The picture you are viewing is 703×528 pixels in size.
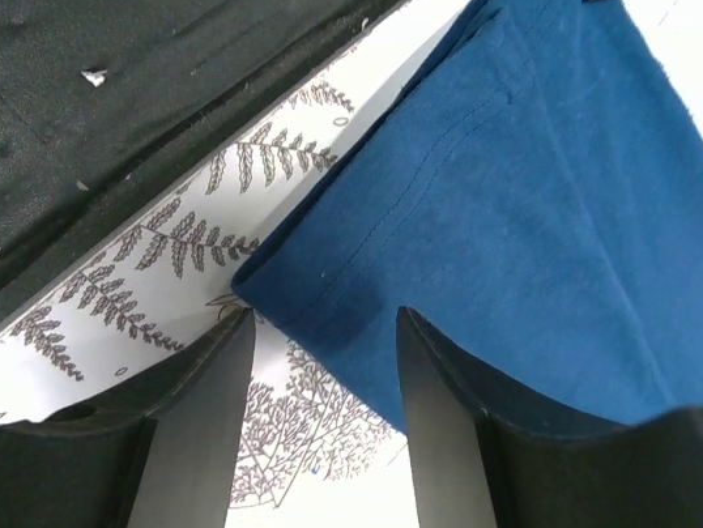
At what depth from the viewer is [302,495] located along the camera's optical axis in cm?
17.2

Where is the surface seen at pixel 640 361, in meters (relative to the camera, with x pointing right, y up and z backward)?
(0.132, -0.044, -0.240)

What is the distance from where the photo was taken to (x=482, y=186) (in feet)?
0.616

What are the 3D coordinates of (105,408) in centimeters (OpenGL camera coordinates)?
(-3.6, -2.1, -7.4)

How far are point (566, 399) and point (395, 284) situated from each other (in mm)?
104

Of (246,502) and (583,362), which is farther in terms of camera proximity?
(583,362)

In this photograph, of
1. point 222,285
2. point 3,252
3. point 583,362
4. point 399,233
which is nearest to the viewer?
point 3,252

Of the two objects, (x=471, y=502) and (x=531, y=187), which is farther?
(x=531, y=187)

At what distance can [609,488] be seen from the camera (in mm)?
43

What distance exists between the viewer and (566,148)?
208mm

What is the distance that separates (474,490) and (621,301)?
189 mm

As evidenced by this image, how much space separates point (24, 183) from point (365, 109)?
0.099m

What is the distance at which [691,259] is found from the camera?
0.860 ft

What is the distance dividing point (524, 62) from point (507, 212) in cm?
5.5

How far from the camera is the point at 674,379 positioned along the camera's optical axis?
26.5cm

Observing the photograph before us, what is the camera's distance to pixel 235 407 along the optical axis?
0.119 metres

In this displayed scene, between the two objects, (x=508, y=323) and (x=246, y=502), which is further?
(x=508, y=323)

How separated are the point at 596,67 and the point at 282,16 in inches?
5.38

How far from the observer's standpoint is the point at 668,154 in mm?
239

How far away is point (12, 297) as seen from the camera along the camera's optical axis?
0.122 m

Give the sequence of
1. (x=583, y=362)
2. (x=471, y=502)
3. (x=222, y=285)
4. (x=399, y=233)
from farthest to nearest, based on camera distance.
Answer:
(x=583, y=362)
(x=399, y=233)
(x=222, y=285)
(x=471, y=502)

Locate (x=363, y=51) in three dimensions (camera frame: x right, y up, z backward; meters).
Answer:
(0.004, 0.067, -0.159)

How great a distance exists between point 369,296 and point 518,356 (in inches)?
3.02
